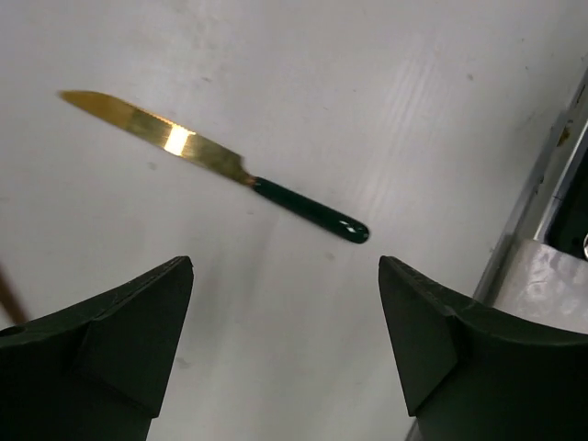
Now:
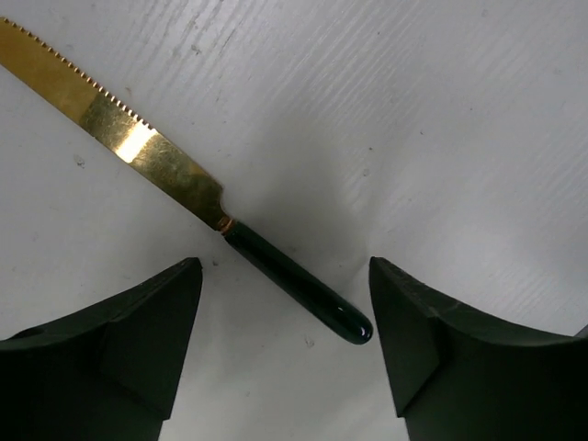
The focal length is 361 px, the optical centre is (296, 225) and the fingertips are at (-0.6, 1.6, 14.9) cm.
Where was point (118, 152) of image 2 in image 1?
[166, 148]
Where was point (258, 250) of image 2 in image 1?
[277, 192]
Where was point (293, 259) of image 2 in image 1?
[302, 194]
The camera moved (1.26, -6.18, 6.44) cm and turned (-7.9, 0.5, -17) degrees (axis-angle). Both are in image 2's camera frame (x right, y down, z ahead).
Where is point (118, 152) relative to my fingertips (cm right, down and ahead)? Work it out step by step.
Same point in image 1: (166, 148)
Lens distortion: small
Corrected for the turn = (166, 148) rotated by (7.9, -0.5, 17) degrees = (193, 57)
Disparity in y = 57 - 152 = -95 px
Pixels from centre = 57 - 225 = -168 px
Depth = (focal length * move down - pixels from centre * move ahead) / disparity = (361 * (-6.18) - (-168) * 6.44) / (-95) = (-2230.98 - (-1081.92)) / (-95) = -1149.06 / (-95) = 12.1 cm
Right of the camera = (x - centre x) * depth / focal length = (118 - 296) * 12.1 / 361 = -6.0 cm
Down from the camera = (y - centre y) * depth / focal length = (152 - 225) * 12.1 / 361 = -2.4 cm
From the fingertips = (right, down, depth) - fingertips = (-6.0, -2.4, 12.1) - (-0.6, 1.6, 14.9) = (-5.4, -4.0, -2.8) cm
Would the fingertips close on that exact spot? no
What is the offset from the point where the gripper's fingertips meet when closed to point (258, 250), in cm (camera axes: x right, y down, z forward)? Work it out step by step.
Same point in image 1: (277, 192)
Lens distortion: small
Corrected for the turn = (277, 192) rotated by (7.9, -0.5, 17) degrees = (292, 137)
Disparity in y = 137 - 250 = -113 px
Pixels from centre = 137 - 225 = -88 px
Depth = (focal length * move down - pixels from centre * move ahead) / disparity = (361 * (-6.18) - (-88) * 6.44) / (-113) = (-2230.98 - (-566.72)) / (-113) = -1664.26 / (-113) = 14.7 cm
Right of the camera = (x - centre x) * depth / focal length = (258 - 296) * 14.7 / 361 = -1.5 cm
Down from the camera = (y - centre y) * depth / focal length = (250 - 225) * 14.7 / 361 = 1.0 cm
From the fingertips = (right, down, depth) - fingertips = (-1.5, 1.0, 14.7) - (-0.6, 1.6, 14.9) = (-0.9, -0.6, -0.2) cm
Would the fingertips close on that exact spot? yes
